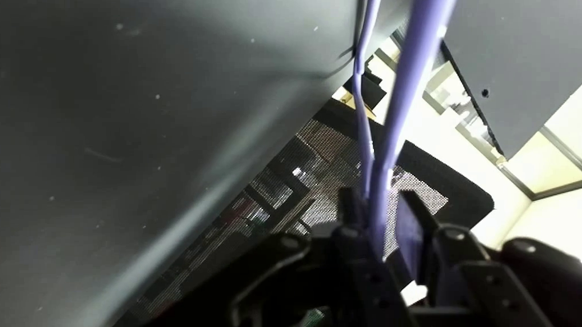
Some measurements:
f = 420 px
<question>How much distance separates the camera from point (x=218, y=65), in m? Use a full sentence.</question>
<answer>Point (x=218, y=65) appears at a camera distance of 0.162 m.</answer>
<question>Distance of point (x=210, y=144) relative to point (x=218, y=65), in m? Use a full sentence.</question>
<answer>A string stretched from point (x=218, y=65) to point (x=210, y=144) would measure 0.074 m.</answer>
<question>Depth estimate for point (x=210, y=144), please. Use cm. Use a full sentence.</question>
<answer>Point (x=210, y=144) appears at a camera distance of 23.0 cm.</answer>
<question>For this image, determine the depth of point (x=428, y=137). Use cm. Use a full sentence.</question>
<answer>Point (x=428, y=137) has a depth from the camera of 511.1 cm.</answer>
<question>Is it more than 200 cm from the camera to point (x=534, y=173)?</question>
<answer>yes</answer>
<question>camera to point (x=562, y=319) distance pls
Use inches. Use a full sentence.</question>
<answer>Along the camera's viewing axis, point (x=562, y=319) is 4.2 in out.</answer>
